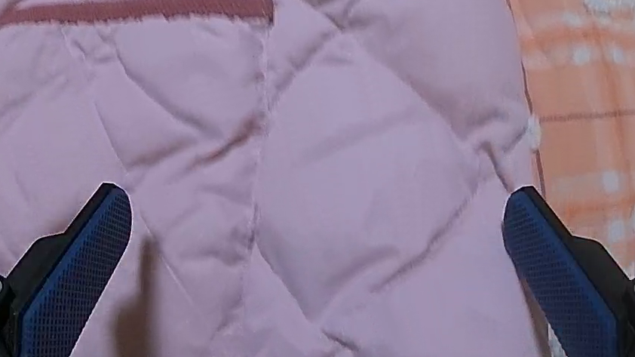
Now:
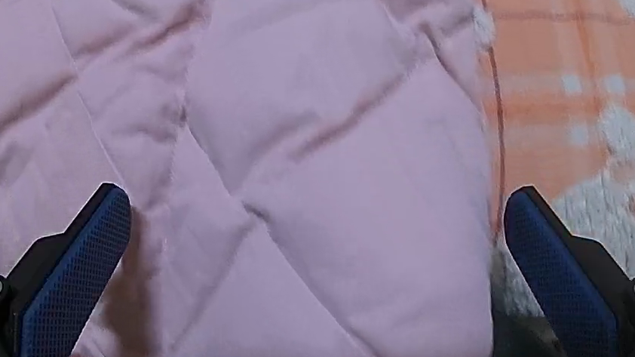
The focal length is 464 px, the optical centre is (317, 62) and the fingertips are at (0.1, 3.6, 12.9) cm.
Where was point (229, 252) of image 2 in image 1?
out of view
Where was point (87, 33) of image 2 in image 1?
[140, 143]
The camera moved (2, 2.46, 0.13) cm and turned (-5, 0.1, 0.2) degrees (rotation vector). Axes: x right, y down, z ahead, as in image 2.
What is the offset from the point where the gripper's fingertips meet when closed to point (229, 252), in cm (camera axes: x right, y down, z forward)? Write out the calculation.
In image 1: out of view, so can't triangulate
Depth by eye ≈ 10.3 cm
Right of the camera ≈ -2.1 cm
Down from the camera ≈ 4.5 cm
Offset = (right, down, depth) − fingertips = (-2.1, 4.5, 10.3) − (0.1, 3.6, 12.9) = (-2.2, 0.9, -2.6) cm
Between the fingers? maybe
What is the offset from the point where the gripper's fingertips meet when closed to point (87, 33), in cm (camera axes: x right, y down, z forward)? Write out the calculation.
In image 1: (140, 143)
Lens distortion: too large to triangulate
Depth by eye ≈ 14.7 cm
Right of the camera ≈ -8.0 cm
Down from the camera ≈ -1.0 cm
Offset = (right, down, depth) − fingertips = (-8.0, -1.0, 14.7) − (0.1, 3.6, 12.9) = (-8.1, -4.6, 1.8) cm
Between the fingers? no
